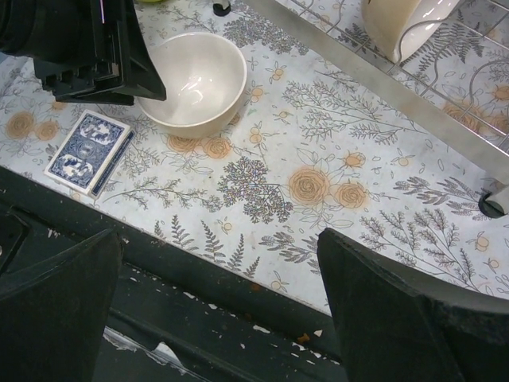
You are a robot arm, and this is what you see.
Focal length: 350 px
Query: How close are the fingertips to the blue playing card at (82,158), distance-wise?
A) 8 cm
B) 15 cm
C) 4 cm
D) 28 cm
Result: D) 28 cm
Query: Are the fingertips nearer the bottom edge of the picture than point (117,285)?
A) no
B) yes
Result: A) no
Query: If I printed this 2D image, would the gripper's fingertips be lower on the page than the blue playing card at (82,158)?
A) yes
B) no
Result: A) yes
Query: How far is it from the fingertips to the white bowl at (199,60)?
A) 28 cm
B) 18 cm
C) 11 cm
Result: A) 28 cm
